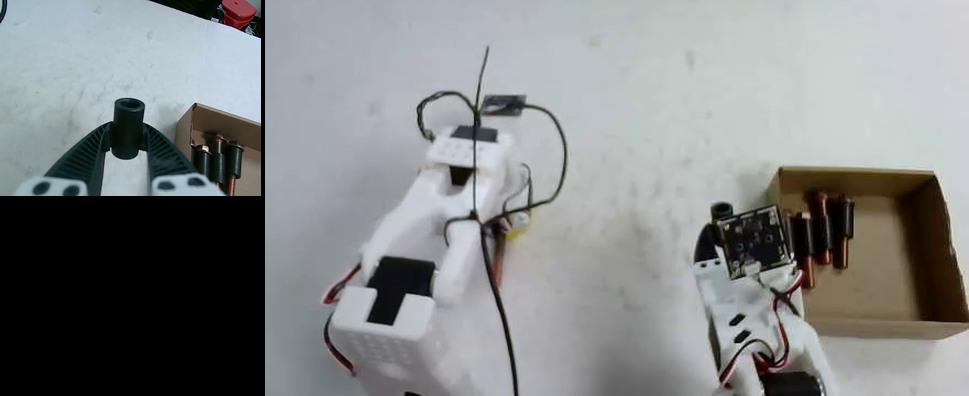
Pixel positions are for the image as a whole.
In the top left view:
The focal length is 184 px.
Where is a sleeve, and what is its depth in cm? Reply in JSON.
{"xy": [129, 118], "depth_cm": 11.2}
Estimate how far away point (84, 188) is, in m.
0.072
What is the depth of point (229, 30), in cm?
42.2
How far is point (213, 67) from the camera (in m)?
0.337
